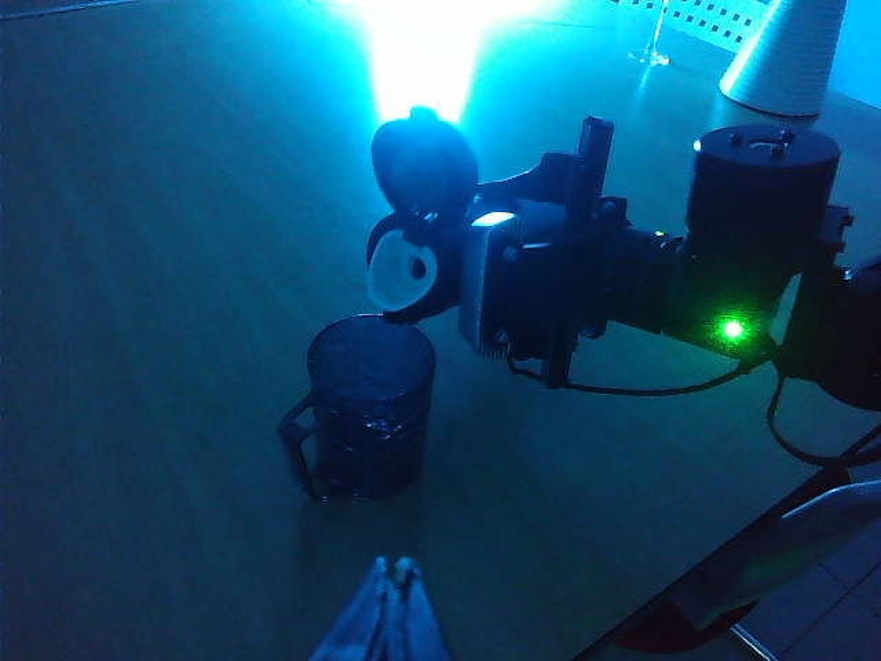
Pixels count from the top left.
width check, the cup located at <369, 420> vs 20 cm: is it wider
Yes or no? no
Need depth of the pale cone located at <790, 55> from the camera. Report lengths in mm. about 976 mm
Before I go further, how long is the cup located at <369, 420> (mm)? about 121 mm
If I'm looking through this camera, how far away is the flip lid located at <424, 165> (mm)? about 322 mm
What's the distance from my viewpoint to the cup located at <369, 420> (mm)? about 365 mm
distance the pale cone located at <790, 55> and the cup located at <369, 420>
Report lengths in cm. about 96.8 cm
